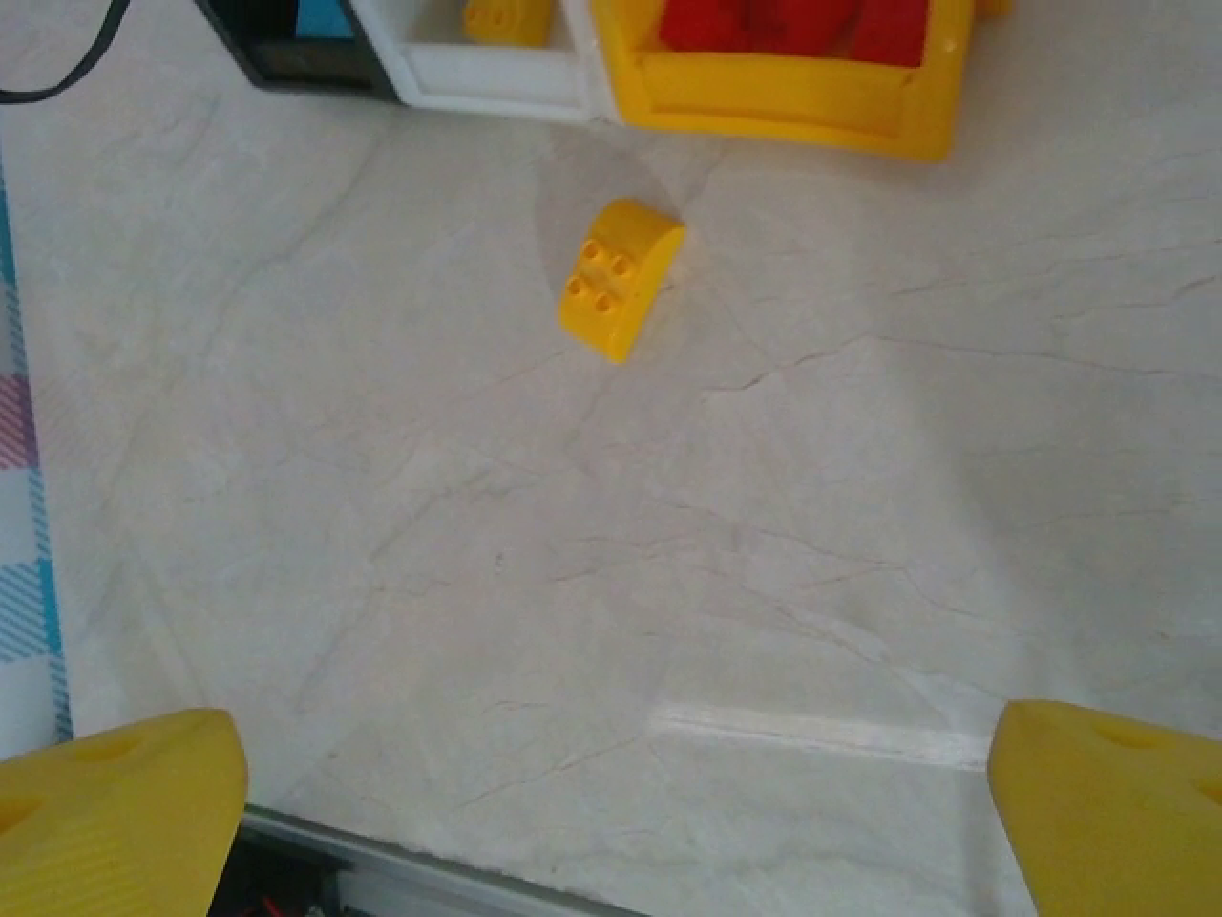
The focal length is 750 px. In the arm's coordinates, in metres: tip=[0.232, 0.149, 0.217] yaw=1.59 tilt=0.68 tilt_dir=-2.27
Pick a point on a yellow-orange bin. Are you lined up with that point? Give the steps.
Yellow-orange bin: pixel (884, 109)
Where the gripper would land if lowered vertically: (910, 537)
Error right in the image ≈ 0.001 m
Error up in the image ≈ 0.137 m
Image right, in the arm's axes = (cos(yaw), sin(yaw)) = (cos(1.59), sin(1.59)) = (-0.019, 1.000)
Image up, in the arm's axes = (-sin(yaw), cos(yaw)) = (-1.000, -0.019)
Move = error right × image right + error up × image up = 0.001 × (-0.019, 1.000) + 0.137 × (-1.000, -0.019) = (-0.137, -0.002) m
Target = tip + move = (0.232, 0.149) + (-0.137, -0.002) = (0.095, 0.147) m
Distance to move = √((-0.137)² + (-0.002)²) = 0.137 m
Lined up (within 0.02 m)? 0.137 ≥ 0.02, so no
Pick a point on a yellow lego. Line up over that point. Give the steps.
Yellow lego: pixel (631, 247)
Where the gripper would land if lowered vertically: (910, 537)
Error right in the image ≈ -0.101 m
Error up in the image ≈ 0.114 m
Image right, in the arm's axes = (cos(yaw), sin(yaw)) = (cos(1.59), sin(1.59)) = (-0.019, 1.000)
Image up, in the arm's axes = (-sin(yaw), cos(yaw)) = (-1.000, -0.019)
Move = error right × image right + error up × image up = -0.101 × (-0.019, 1.000) + 0.114 × (-1.000, -0.019) = (-0.112, -0.103) m
Target = tip + move = (0.232, 0.149) + (-0.112, -0.103) = (0.120, 0.046) m
Distance to move = √((-0.112)² + (-0.103)²) = 0.152 m
Already lined up (within 0.02 m)? 0.152 ≥ 0.02, so no
